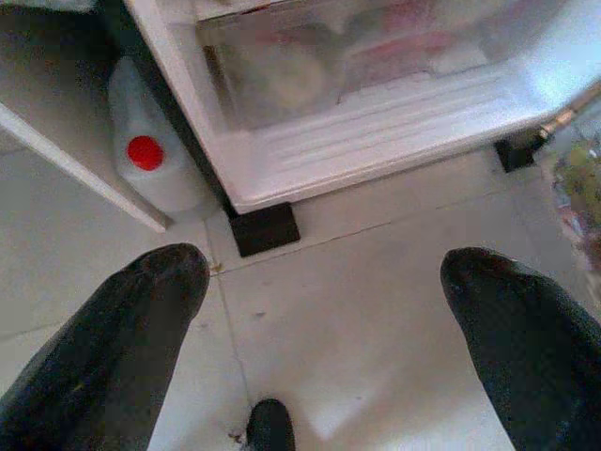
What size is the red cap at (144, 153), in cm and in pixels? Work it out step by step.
Physical size ≈ 3.9 cm
Opposite edges: (134, 164), (156, 142)
Apparent size = √((156 − 134)² + (164 − 142)²) = 31 px
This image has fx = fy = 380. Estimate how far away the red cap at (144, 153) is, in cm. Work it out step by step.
Depth = focal length × physical size ÷ apparent size = 380 × 3.9 ÷ 31 = 47.8 cm
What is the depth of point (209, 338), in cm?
66.6
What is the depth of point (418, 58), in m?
0.618
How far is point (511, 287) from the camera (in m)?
0.075
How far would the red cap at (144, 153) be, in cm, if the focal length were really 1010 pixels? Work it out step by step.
Depth = focal length × physical size ÷ apparent size = 1010 × 3.9 ÷ 31 = 127.1 cm
